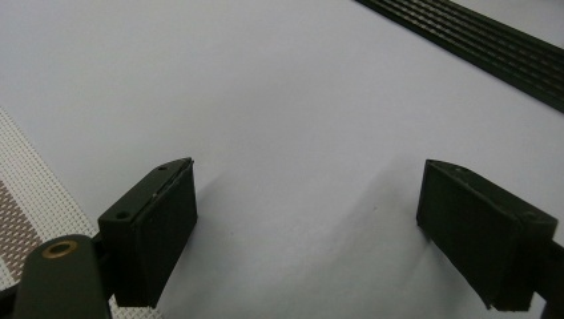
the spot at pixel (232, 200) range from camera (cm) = 10.2
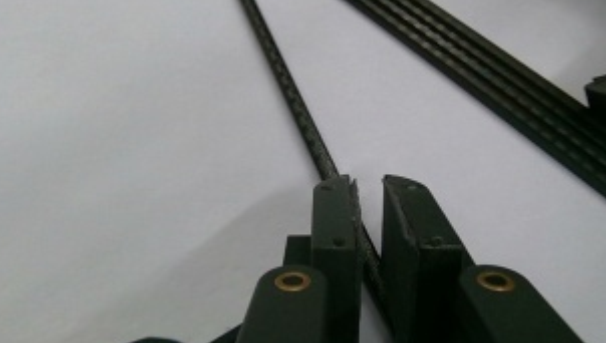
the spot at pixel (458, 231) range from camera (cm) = 11.4
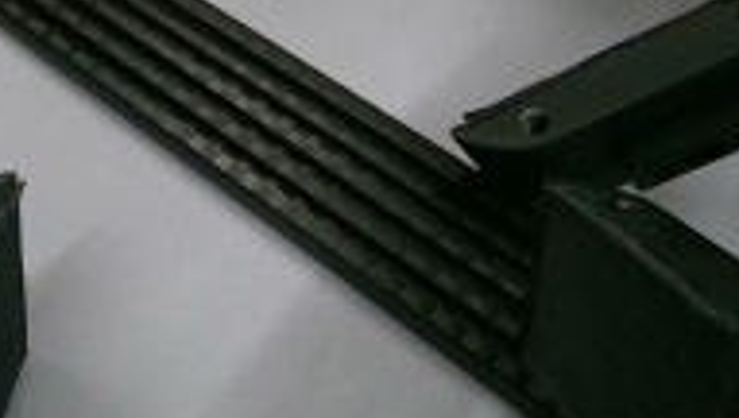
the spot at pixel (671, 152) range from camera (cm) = 11.5
